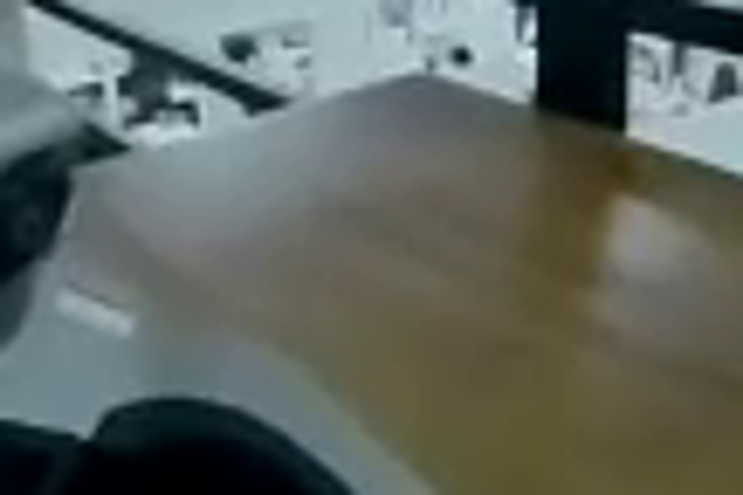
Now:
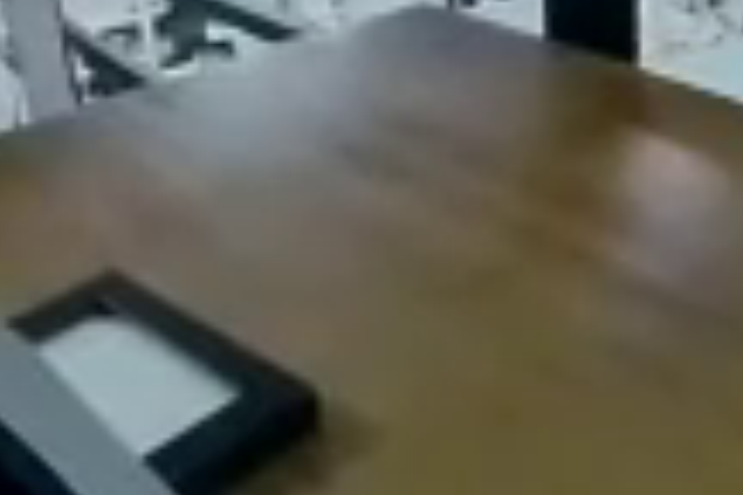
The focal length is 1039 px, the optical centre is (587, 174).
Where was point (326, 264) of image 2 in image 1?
[333, 331]
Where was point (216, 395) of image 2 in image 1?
hidden
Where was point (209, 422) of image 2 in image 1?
hidden
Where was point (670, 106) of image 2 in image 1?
[662, 175]
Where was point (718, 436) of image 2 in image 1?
out of view
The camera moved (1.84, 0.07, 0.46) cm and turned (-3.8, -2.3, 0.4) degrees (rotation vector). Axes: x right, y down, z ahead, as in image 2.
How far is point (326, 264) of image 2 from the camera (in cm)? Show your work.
Match in image 1: (333, 331)
Lens distortion: small
Without the rotation = (333, 331) rotated by (3.8, 2.3, -0.4) degrees = (379, 262)
Shift in x = 379 - 326 = 53 px
Pixels from centre = 379 - 587 = -208 px
Depth = (focal length · move right - pixels from centre · move ahead) / shift = (1039 · 1.84 - (-208) · 0.46) / 53 = (1911.76 - (-95.68)) / 53 = 2007.44 / 53 = 37.9 cm
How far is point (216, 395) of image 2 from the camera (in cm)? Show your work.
Match in image 1: hidden, so can't triangulate
Depth ≈ 29.6 cm
